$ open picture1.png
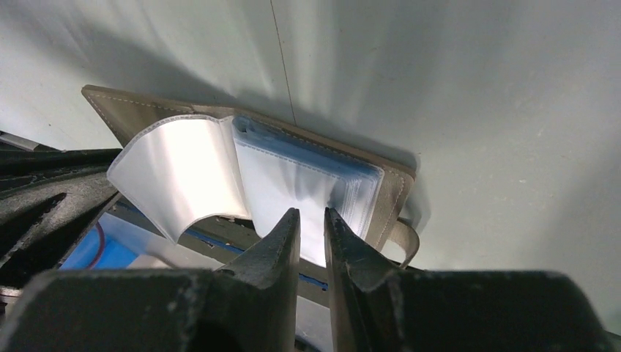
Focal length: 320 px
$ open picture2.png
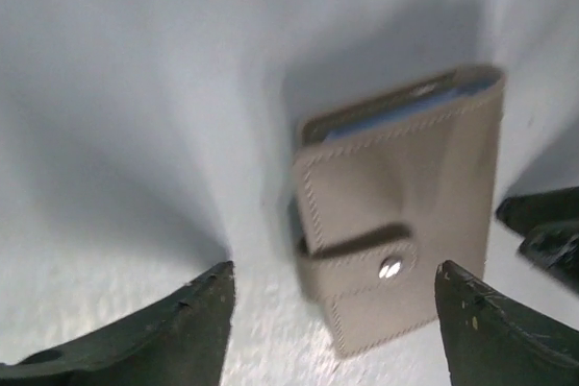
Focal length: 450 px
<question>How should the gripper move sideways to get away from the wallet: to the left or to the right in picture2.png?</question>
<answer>Left.</answer>
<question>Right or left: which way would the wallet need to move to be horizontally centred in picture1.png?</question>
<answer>Right.</answer>
